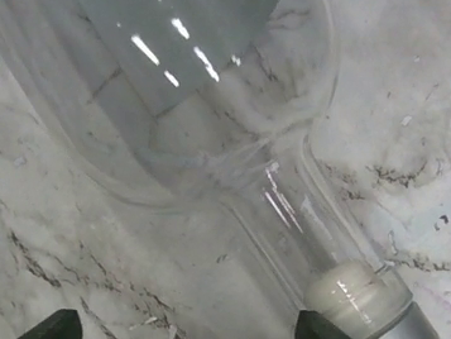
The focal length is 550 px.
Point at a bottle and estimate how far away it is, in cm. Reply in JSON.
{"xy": [231, 94], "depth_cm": 21.3}
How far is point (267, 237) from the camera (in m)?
0.212
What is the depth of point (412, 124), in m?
0.205
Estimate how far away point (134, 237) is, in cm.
21.9
